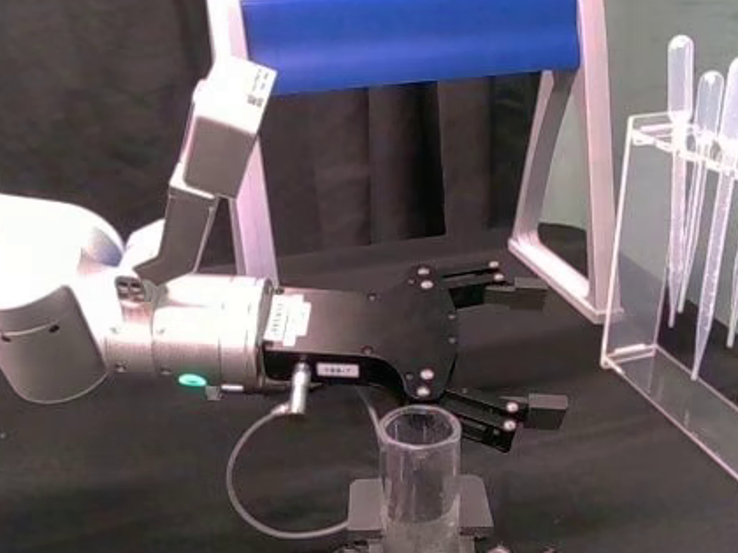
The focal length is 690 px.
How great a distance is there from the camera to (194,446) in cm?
45.8

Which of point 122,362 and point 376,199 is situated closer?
point 122,362

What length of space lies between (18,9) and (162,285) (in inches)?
37.28

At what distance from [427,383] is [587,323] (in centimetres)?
29.4

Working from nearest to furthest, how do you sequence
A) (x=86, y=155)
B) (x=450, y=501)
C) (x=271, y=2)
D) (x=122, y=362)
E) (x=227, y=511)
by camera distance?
(x=450, y=501) → (x=122, y=362) → (x=227, y=511) → (x=271, y=2) → (x=86, y=155)

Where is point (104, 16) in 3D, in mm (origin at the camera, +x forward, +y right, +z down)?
(1073, -415, -409)

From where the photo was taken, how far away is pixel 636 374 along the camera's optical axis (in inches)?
19.68

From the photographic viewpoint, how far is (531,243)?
69.0 cm

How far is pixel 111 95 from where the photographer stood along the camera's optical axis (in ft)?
3.685

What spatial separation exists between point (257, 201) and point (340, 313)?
0.159m

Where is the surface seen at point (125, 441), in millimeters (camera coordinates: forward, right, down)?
(468, -163, 111)

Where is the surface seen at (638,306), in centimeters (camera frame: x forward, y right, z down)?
(50.5, 19.8, 2.2)

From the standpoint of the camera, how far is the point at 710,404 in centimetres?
46.3

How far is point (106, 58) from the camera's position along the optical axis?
1.100 meters

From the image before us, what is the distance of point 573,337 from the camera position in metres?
0.555

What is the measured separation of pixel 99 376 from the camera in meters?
0.349

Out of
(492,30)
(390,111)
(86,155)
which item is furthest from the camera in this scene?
(86,155)

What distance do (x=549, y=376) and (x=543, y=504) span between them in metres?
0.130

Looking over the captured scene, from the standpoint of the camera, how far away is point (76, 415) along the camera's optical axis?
498mm

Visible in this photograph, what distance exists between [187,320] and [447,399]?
0.427 feet

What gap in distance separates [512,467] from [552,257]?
0.286m

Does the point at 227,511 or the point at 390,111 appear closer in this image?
the point at 227,511

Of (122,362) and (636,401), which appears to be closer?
(122,362)
